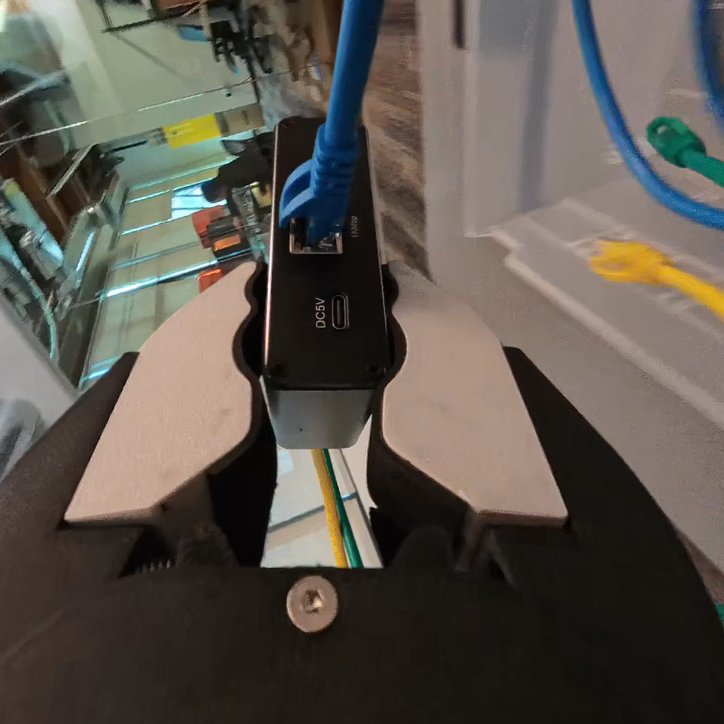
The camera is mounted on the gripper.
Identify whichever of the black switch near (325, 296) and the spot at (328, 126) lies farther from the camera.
black switch near (325, 296)
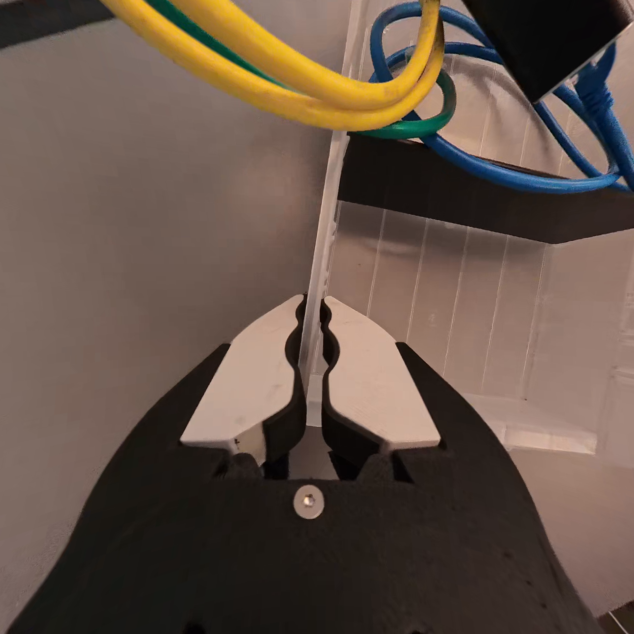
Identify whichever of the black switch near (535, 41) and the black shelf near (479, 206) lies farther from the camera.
black shelf
